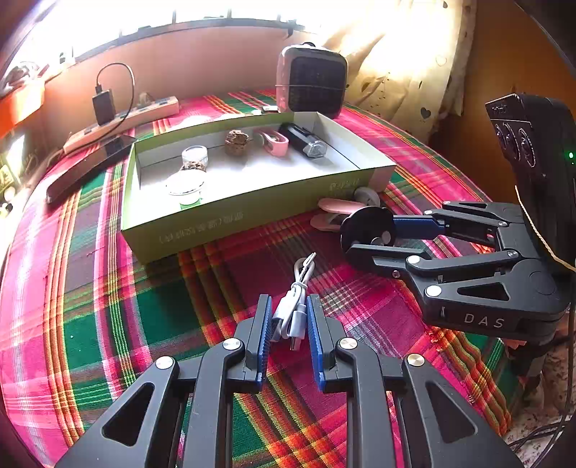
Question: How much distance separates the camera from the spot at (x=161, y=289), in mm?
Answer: 126 millimeters.

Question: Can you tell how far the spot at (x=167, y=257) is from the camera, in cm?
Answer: 14.1 centimeters.

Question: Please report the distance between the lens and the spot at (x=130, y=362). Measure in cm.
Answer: 9.3 centimeters.

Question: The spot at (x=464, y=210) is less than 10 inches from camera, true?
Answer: Yes.

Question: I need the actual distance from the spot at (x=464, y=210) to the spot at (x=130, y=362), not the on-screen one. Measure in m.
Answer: 0.252 meters.

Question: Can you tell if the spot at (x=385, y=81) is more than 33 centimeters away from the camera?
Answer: Yes.

